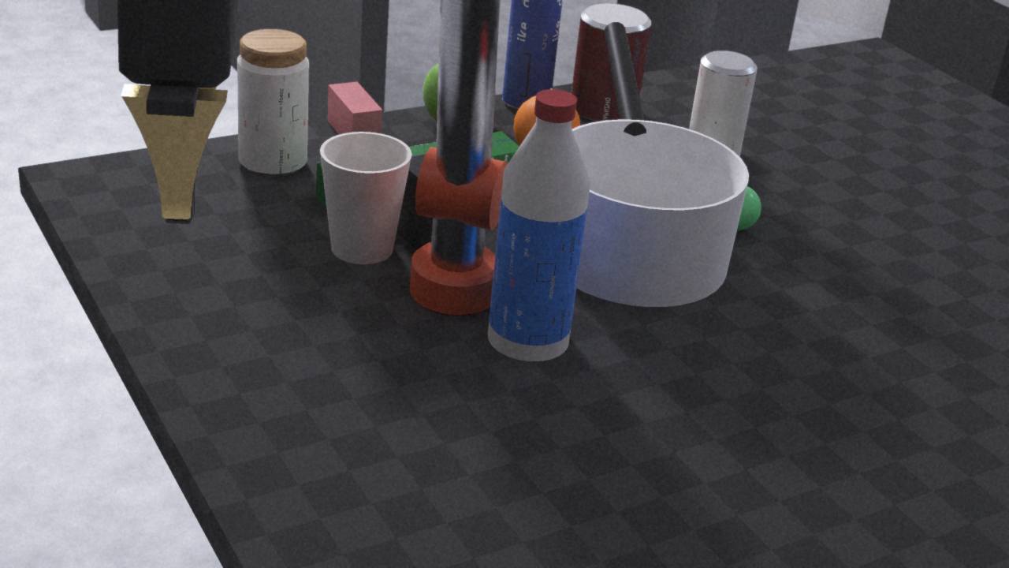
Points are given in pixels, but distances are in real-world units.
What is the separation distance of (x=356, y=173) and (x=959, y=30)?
1.703 m

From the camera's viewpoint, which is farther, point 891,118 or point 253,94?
point 891,118

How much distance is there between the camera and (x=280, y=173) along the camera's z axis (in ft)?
4.287

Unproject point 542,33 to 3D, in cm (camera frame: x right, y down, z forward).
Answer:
(4.0, -25.9, 143.7)

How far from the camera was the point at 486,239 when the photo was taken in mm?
1247

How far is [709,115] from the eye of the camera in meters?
1.311

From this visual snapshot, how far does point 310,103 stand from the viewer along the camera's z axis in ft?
9.887

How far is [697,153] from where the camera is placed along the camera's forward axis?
4.132 ft

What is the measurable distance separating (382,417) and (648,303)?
0.276m

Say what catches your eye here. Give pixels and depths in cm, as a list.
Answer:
- block (352, 109): 136.1 cm
- cup (364, 194): 114.6 cm

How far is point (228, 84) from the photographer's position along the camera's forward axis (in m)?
3.343

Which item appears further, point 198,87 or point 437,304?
point 437,304

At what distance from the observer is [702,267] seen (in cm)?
116.9

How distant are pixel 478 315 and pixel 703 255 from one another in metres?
0.196

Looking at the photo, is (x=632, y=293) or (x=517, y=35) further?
(x=517, y=35)

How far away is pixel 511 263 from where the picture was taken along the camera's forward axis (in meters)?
1.052

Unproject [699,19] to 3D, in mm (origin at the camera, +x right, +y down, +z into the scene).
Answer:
(429, -581, 3051)

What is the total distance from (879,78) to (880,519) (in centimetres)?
82.7
